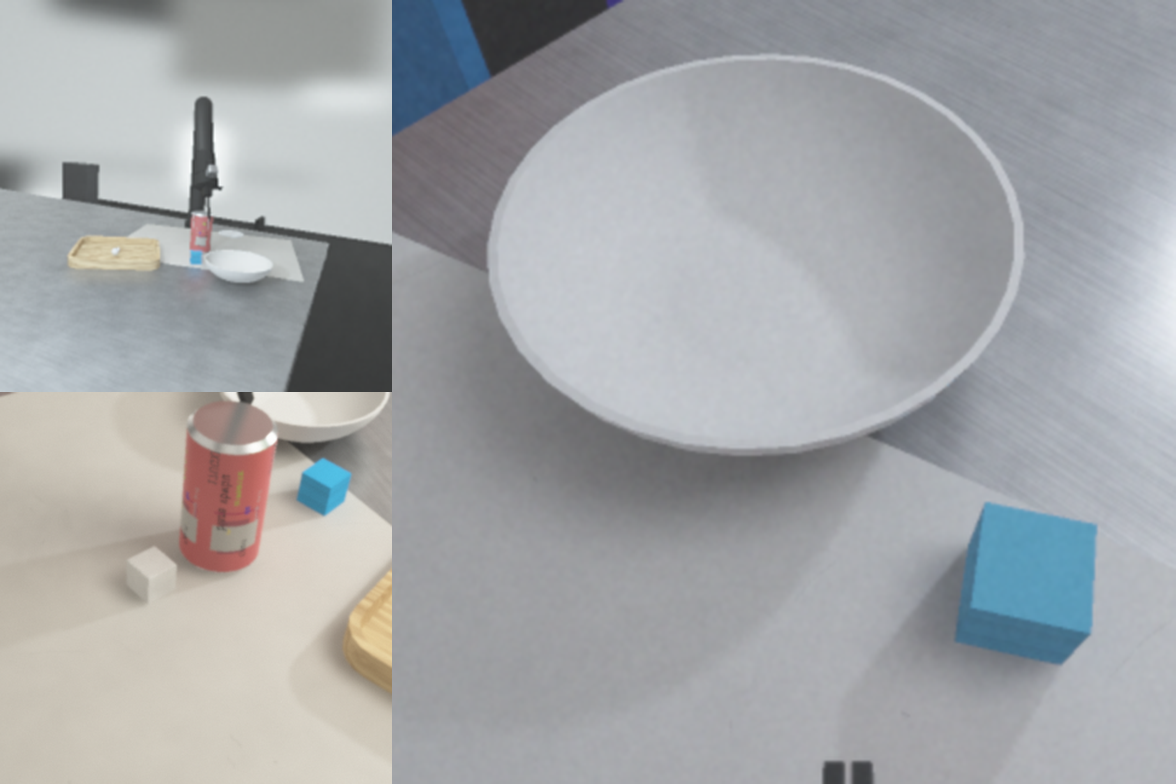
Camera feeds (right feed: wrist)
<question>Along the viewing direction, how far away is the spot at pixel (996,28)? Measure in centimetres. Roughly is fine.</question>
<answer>About 40 cm.</answer>
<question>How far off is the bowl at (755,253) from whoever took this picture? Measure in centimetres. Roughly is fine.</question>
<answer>Estimated at 32 cm.</answer>
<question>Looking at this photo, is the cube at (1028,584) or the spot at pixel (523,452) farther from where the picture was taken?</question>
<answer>Farther: the spot at pixel (523,452)</answer>
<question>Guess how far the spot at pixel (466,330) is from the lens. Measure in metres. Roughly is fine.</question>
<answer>Around 0.30 m.</answer>
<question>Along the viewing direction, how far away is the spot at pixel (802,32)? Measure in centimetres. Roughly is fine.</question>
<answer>Its depth is about 40 cm.</answer>
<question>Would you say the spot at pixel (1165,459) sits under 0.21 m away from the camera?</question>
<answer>No</answer>
